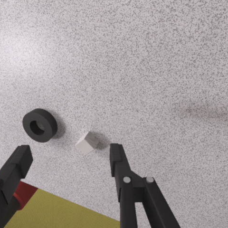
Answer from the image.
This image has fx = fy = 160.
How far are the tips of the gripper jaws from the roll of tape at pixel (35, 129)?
19.2 centimeters.
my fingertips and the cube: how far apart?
My estimate: 12.1 centimeters.
